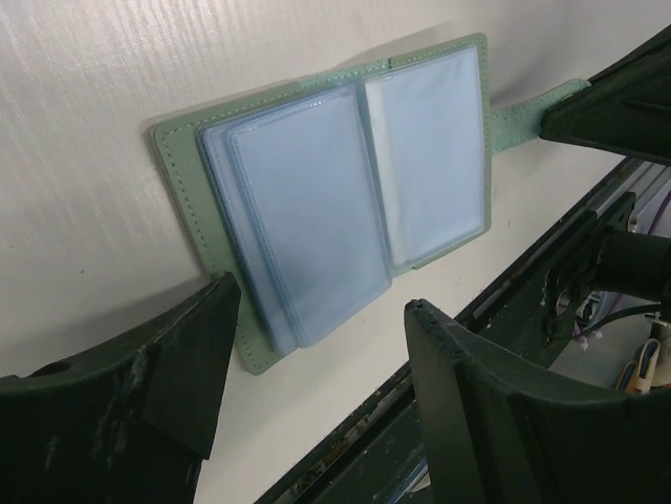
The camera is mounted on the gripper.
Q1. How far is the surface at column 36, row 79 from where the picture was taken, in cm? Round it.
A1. approx. 11 cm

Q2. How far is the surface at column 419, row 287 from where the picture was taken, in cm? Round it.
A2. approx. 24 cm

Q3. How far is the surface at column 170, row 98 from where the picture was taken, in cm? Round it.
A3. approx. 13 cm

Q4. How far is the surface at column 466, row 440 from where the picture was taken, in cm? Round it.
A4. approx. 8 cm

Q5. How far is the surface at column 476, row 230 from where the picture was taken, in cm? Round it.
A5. approx. 23 cm

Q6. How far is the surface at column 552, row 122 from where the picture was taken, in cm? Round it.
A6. approx. 20 cm

